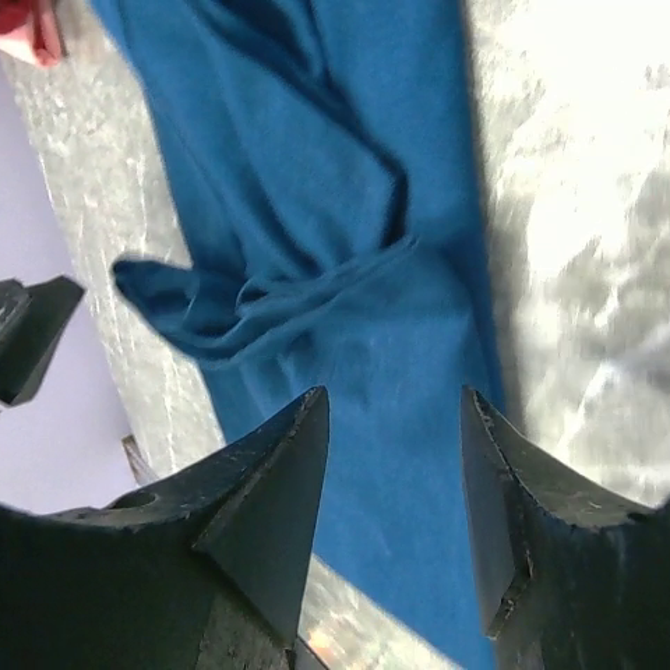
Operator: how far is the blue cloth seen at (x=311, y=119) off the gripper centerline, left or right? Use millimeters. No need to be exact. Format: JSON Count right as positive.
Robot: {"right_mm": -28}
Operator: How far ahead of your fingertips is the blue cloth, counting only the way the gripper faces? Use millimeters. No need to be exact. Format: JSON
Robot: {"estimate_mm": 87}
